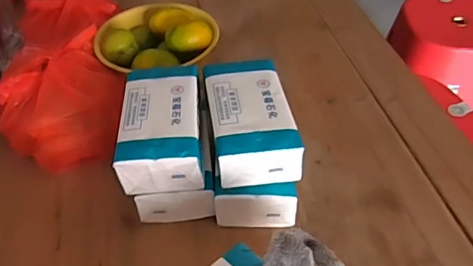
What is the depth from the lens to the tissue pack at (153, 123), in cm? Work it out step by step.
Edges: (158, 68), (158, 193)
Actual size across the line of sight: about 14.8 cm
Size in the image = 193 - 68 = 125 px
Focal length: about 450 px
Distance = focal length * actual size / size in the image = 450 * 14.8 / 125 = 53.3 cm
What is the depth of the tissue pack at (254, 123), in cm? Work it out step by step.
Edges: (247, 60), (266, 184)
Actual size across the line of sight: about 14.7 cm
Size in the image = sqrt((266 - 247)^2 + (184 - 60)^2) = 125 px
Distance = focal length * actual size / size in the image = 450 * 14.7 / 125 = 52.9 cm
